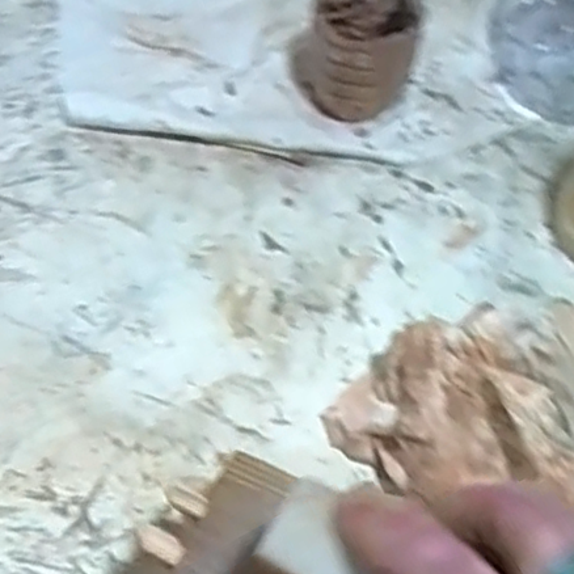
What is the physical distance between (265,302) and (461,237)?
0.430 feet

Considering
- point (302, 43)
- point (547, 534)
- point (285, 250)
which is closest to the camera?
point (547, 534)

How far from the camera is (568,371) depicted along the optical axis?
1.353ft

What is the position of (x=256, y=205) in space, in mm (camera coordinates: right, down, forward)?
(-19, -51, 518)

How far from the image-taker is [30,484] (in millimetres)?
423

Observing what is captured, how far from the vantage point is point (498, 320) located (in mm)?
430

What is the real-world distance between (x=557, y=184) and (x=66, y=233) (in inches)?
11.93

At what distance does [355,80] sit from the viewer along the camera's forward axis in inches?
20.07

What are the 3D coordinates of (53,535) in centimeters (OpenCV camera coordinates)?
(-11.7, 12.4, 41.1)

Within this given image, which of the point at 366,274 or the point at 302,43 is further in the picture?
the point at 302,43

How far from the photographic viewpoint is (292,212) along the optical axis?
1.703ft

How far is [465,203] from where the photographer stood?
533 millimetres

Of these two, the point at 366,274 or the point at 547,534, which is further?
the point at 366,274

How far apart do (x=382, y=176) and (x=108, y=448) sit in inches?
9.54

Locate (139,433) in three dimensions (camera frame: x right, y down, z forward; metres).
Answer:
(-0.079, 0.078, 0.442)

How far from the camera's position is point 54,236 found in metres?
0.498

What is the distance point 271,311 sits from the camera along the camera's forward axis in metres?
0.485

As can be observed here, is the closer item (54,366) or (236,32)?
(54,366)

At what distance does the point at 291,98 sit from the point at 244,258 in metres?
0.126

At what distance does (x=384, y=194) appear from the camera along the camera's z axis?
53.0 cm

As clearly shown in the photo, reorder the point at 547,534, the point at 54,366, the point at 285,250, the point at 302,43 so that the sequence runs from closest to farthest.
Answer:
the point at 547,534
the point at 54,366
the point at 285,250
the point at 302,43

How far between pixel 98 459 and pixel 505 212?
292 mm

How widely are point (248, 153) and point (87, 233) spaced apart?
11.5 centimetres
